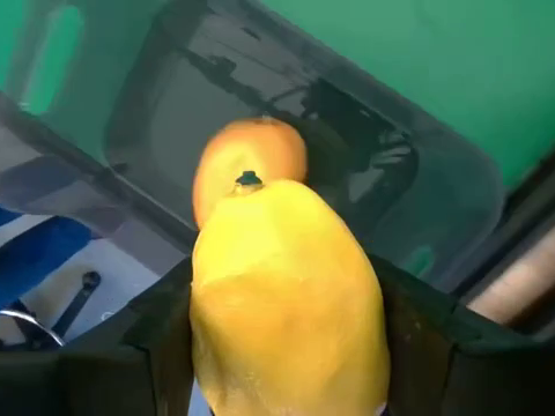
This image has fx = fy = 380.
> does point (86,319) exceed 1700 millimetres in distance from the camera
No.
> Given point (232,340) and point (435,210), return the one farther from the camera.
Point (435,210).
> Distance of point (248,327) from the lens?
76 millimetres.
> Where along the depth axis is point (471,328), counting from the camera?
66 millimetres.
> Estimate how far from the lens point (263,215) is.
82 millimetres.
